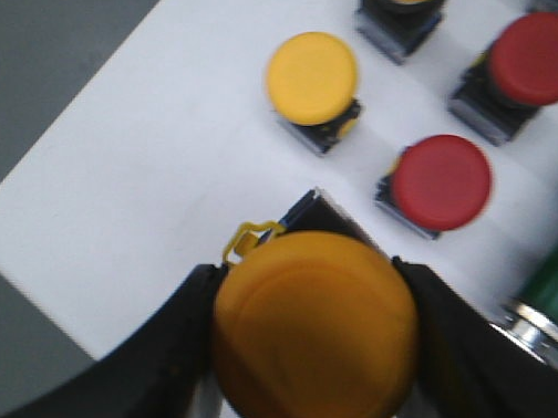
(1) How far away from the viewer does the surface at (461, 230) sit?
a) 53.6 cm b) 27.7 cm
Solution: b
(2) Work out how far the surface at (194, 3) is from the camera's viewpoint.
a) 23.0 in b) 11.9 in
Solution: b
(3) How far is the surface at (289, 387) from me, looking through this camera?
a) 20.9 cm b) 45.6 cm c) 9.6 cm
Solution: c
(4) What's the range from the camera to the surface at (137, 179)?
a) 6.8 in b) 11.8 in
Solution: b
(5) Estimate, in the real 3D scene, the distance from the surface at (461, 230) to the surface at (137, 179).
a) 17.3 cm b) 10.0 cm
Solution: a
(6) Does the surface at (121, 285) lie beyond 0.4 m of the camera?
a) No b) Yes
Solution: a
